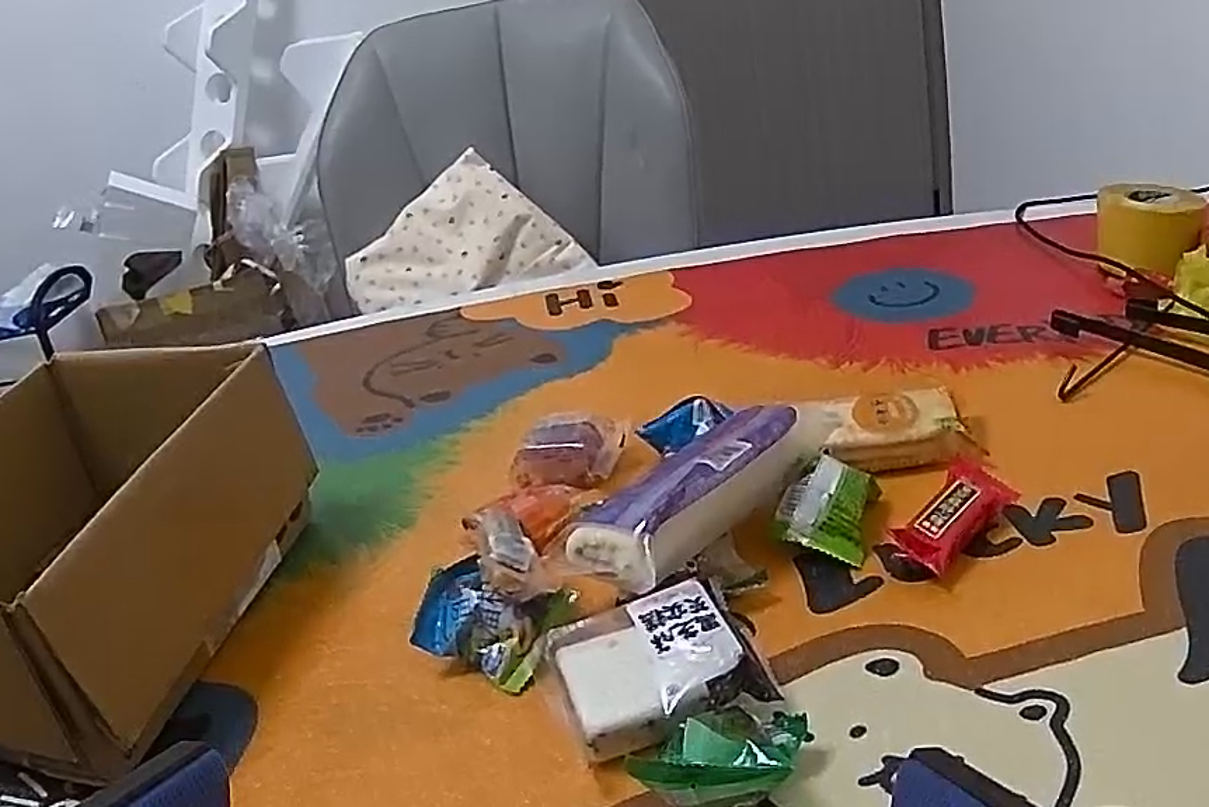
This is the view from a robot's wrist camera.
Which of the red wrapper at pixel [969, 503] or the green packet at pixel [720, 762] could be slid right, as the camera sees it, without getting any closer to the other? The red wrapper
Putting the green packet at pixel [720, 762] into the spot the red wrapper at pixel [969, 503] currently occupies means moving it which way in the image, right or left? Right
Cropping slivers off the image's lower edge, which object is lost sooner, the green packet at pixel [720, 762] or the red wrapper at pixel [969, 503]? The green packet
